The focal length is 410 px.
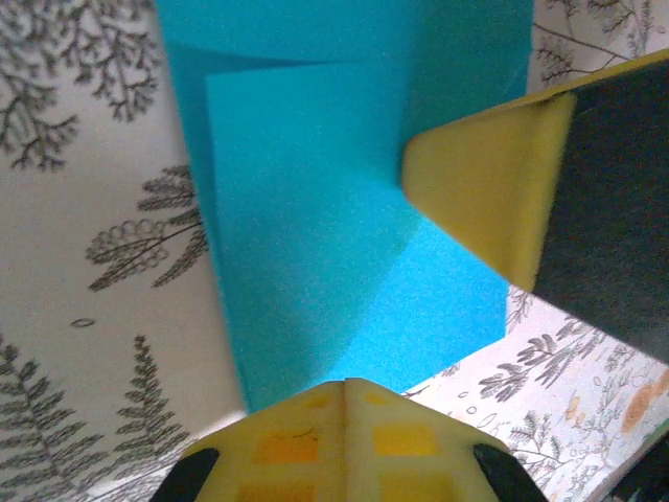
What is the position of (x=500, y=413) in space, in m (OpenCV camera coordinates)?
(0.067, 0.067, 0.168)

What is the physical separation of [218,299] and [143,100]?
40mm

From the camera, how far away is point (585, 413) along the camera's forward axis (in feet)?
0.733

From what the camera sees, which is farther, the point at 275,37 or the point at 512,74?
the point at 512,74

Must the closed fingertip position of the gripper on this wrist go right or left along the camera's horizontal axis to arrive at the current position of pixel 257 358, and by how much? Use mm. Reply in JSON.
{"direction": "left", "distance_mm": 20}

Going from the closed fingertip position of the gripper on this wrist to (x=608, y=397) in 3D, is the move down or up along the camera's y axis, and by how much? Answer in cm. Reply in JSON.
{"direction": "down", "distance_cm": 5.1}

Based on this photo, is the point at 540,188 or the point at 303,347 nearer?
the point at 540,188

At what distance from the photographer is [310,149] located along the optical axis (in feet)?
0.279

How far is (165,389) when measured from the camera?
8.4cm

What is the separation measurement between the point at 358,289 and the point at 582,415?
0.192 meters

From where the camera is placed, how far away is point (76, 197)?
66 millimetres

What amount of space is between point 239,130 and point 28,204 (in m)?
0.036

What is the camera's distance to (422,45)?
9.3cm

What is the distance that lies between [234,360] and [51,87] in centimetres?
6.1

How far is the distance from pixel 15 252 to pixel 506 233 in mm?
83

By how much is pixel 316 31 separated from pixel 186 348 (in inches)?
2.71

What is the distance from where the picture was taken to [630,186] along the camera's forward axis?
0.062 meters

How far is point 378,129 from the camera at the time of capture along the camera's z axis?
0.304ft

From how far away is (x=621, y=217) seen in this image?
0.210 ft

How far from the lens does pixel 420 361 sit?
127 millimetres

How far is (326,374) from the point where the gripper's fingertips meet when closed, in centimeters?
1.5

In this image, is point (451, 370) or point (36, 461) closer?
point (36, 461)

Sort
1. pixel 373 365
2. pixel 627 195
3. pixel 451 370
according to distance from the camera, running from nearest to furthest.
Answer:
pixel 627 195 < pixel 373 365 < pixel 451 370

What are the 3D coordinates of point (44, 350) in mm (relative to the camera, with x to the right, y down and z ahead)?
(-51, 17, 70)

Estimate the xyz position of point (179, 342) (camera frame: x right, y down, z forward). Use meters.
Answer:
(-0.033, 0.019, 0.083)

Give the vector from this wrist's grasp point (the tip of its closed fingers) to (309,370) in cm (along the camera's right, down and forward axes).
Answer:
(-0.9, -0.4, 1.0)

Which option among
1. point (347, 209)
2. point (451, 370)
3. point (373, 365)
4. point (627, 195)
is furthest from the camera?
point (451, 370)
